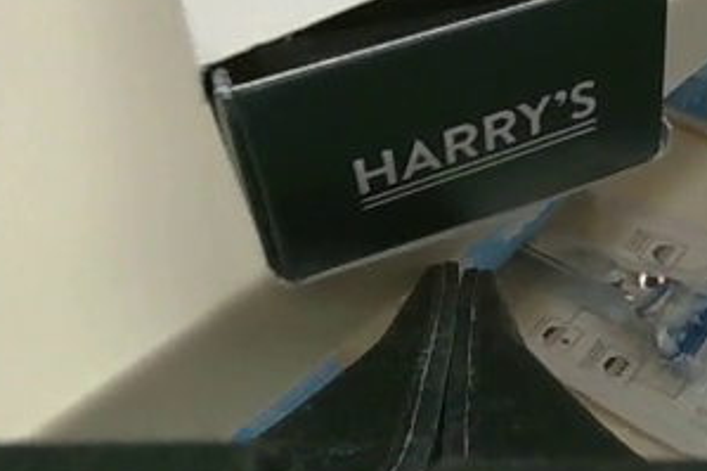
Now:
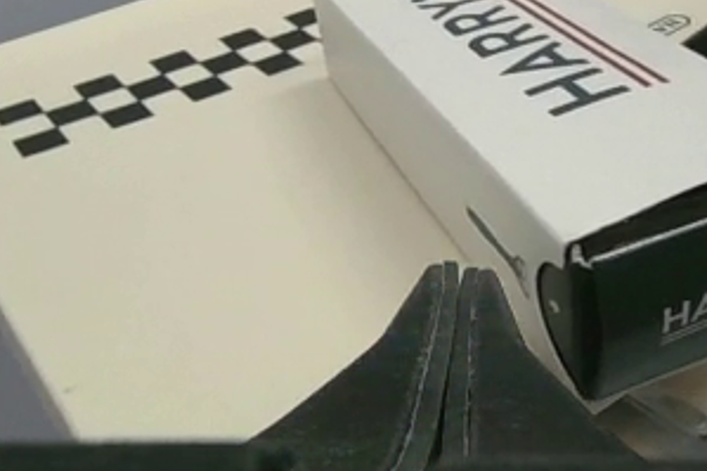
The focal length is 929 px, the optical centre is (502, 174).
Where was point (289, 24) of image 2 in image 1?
out of view
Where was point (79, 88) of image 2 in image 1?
out of view
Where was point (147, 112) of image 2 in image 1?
out of view
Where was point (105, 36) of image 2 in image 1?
out of view
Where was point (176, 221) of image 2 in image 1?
out of view
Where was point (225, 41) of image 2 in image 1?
out of view
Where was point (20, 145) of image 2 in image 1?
out of view
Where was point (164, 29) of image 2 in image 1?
out of view
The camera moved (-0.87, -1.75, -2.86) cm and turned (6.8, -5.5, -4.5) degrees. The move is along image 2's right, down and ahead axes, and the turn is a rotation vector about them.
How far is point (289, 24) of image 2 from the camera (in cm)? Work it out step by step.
In image 1: out of view, so can't triangulate
Depth by eye ≈ 31.8 cm
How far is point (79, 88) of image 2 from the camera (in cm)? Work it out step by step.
In image 1: out of view, so can't triangulate
Depth by eye ≈ 28.5 cm
